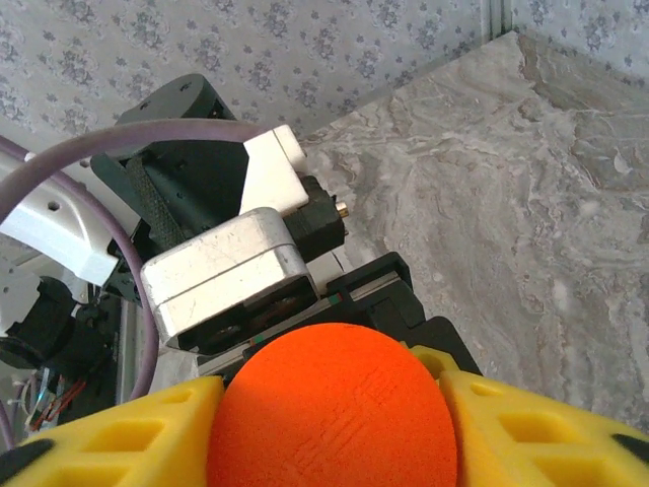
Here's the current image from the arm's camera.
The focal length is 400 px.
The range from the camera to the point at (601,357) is 324mm.
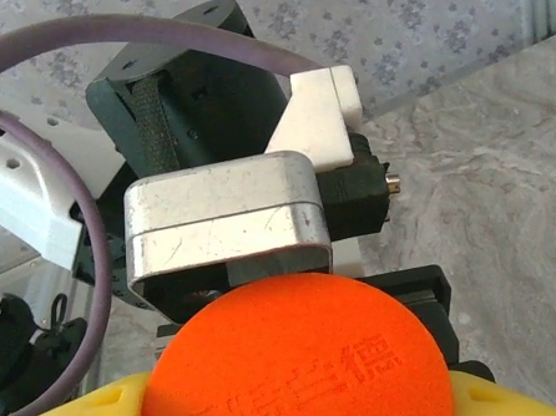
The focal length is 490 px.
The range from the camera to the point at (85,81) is 661mm.
